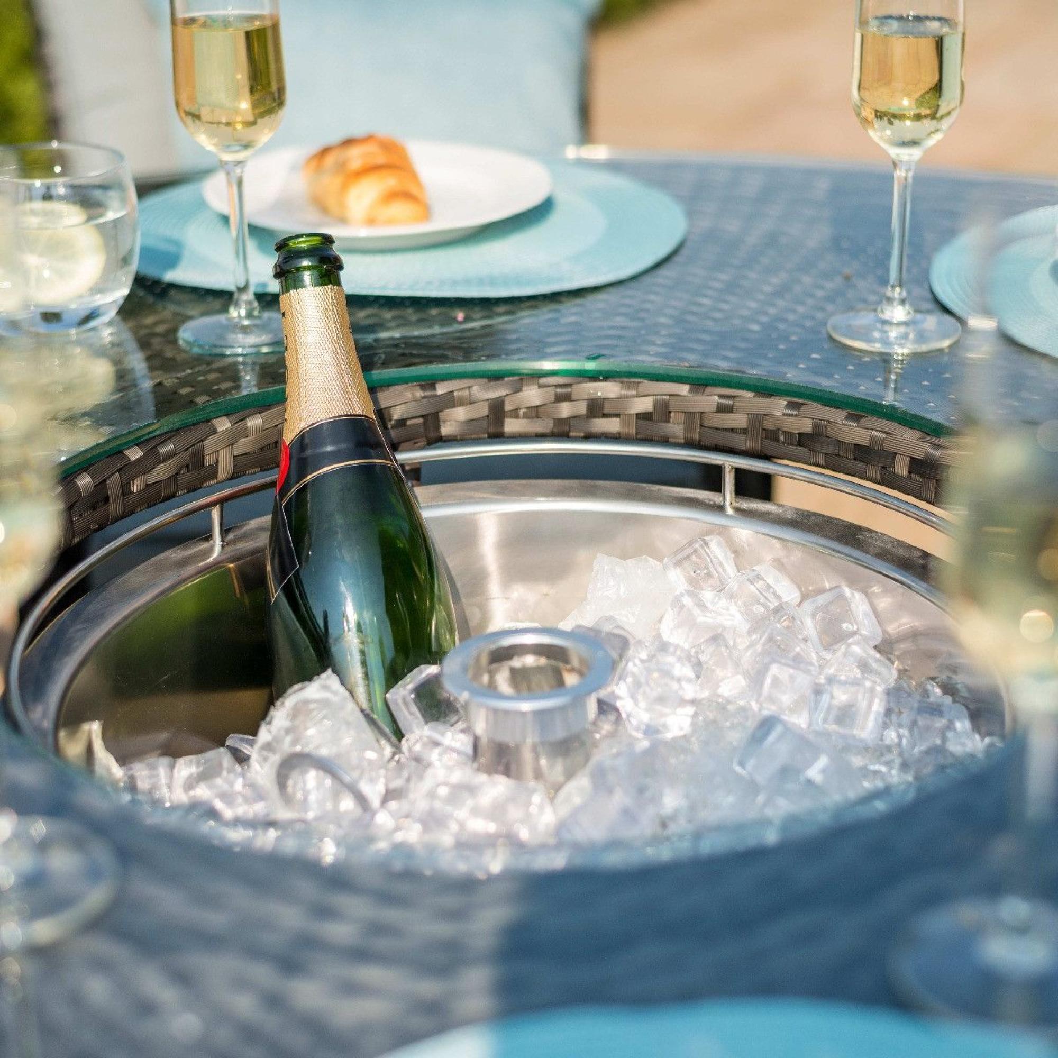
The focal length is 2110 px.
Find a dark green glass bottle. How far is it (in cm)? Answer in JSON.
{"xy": [344, 510], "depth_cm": 106.2}
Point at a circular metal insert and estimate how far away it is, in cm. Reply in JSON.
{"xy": [530, 698], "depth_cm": 87.5}
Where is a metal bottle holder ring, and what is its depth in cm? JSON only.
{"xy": [496, 580], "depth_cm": 112.2}
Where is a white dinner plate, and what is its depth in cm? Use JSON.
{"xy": [440, 171], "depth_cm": 136.4}
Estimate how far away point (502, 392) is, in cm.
110.1
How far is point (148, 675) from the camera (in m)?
1.034
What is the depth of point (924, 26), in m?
1.032
